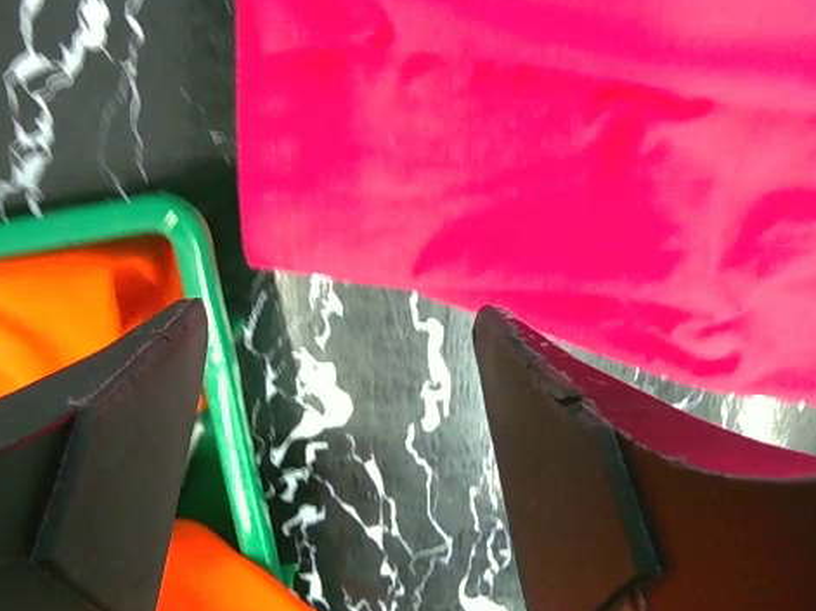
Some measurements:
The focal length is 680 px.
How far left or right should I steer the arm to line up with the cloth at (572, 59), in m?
right: 0.092 m
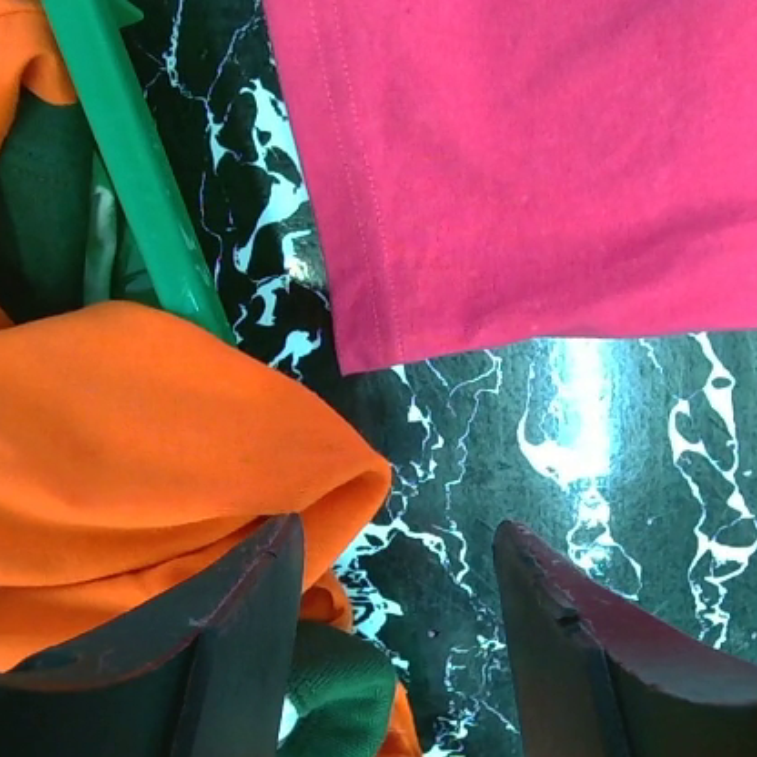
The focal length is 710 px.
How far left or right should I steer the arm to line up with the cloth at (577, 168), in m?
right: 0.055 m
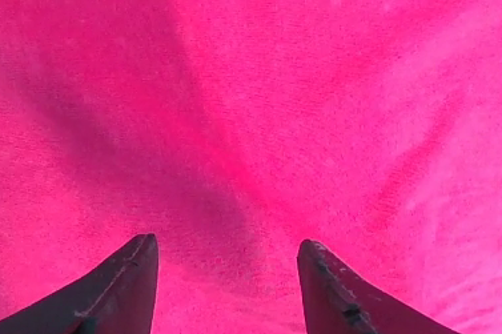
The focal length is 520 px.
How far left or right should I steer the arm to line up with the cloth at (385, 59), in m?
right: 0.052 m
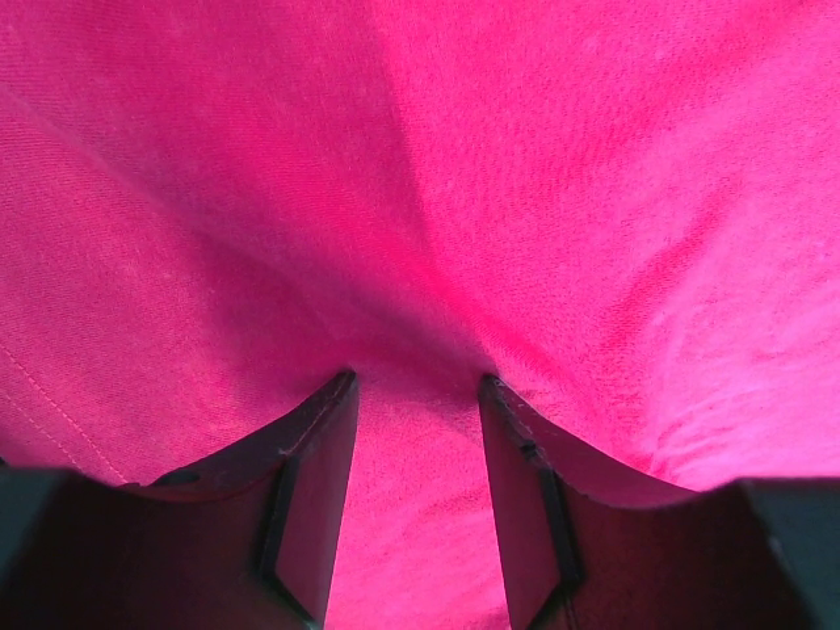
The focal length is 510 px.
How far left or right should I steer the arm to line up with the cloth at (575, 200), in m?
right: 0.041 m
